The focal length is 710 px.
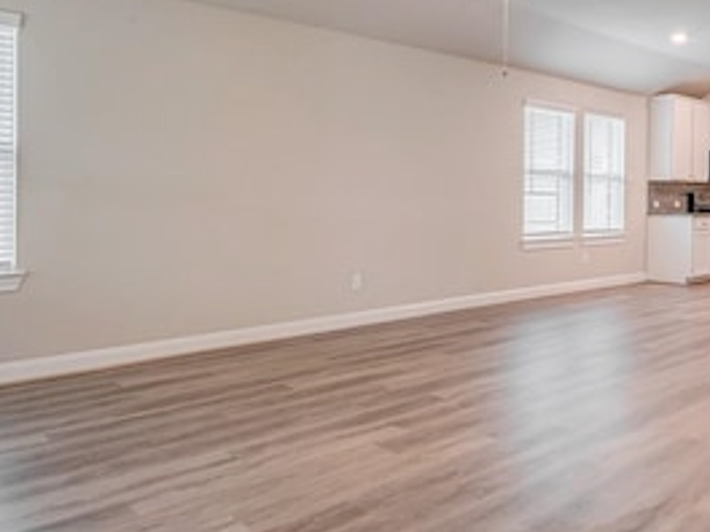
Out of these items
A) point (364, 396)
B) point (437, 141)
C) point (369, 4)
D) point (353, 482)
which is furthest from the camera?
point (437, 141)

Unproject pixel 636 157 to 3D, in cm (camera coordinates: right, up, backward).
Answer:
(396, 153, -938)

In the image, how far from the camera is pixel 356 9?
5630 mm

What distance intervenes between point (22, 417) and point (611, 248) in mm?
7221

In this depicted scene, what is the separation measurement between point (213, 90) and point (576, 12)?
3243 mm

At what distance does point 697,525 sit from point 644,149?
796 cm

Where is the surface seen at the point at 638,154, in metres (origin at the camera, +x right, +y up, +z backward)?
(4.02, 1.58, -9.43)

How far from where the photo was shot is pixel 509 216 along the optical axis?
7.75m

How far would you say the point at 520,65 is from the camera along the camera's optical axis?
7560mm

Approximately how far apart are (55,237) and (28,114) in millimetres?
810

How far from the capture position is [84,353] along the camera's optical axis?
5.09 metres

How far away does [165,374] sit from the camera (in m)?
4.93

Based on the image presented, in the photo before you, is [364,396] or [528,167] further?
[528,167]

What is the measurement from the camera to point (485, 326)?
6442mm

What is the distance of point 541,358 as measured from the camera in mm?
5150

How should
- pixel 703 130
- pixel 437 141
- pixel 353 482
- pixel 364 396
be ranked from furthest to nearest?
pixel 703 130, pixel 437 141, pixel 364 396, pixel 353 482

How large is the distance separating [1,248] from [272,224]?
192 centimetres

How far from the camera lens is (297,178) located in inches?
236

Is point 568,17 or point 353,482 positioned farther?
point 568,17

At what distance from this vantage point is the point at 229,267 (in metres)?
5.70

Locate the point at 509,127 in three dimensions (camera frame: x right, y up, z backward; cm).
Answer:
(176, 157, -765)

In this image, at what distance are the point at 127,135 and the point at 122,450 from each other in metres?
2.38

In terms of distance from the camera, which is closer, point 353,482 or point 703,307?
point 353,482
